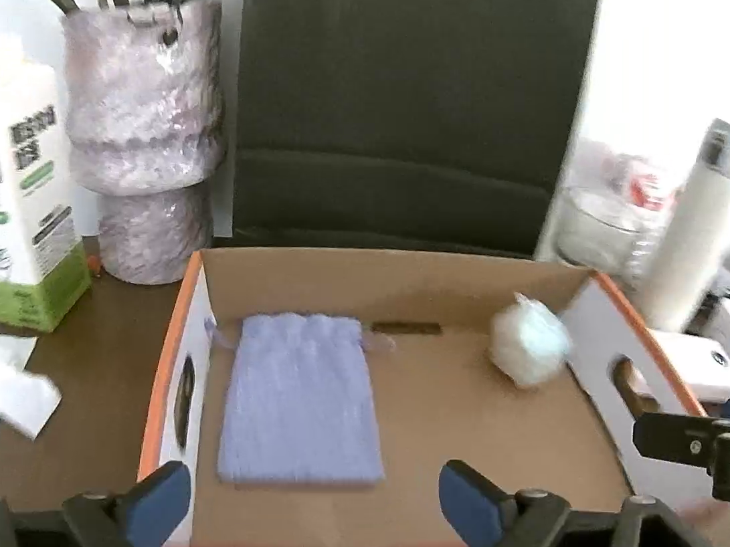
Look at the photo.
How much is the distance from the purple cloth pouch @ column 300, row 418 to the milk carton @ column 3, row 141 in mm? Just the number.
271
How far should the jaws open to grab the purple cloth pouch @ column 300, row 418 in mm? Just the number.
96
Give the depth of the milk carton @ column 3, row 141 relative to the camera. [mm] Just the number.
262
